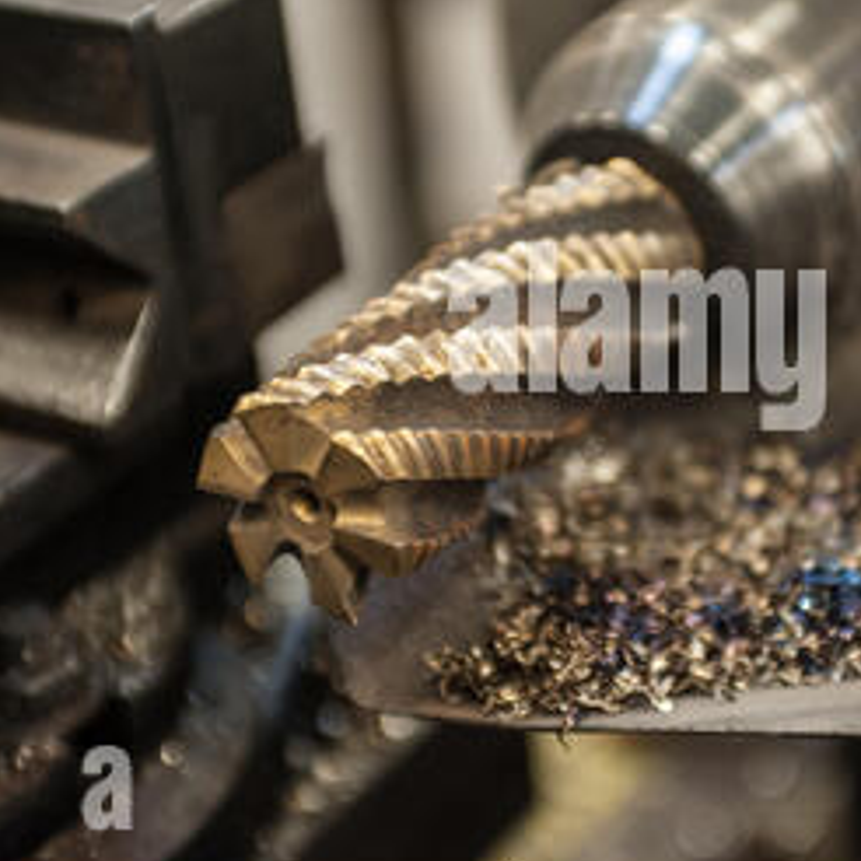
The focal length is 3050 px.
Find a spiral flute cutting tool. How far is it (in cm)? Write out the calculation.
Location: (407, 400)
Edges: (243, 565), (649, 180)
Size in pixels = √((649 - 243)² + (565 - 180)²) = 560 px
Real size ≈ 7.5 cm
Distance from the camera = focal length × real size / size in pixels = 3050 × 7.5 / 560 = 40.8 cm
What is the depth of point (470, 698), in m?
0.422
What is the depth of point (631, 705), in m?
0.420
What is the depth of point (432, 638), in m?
0.432
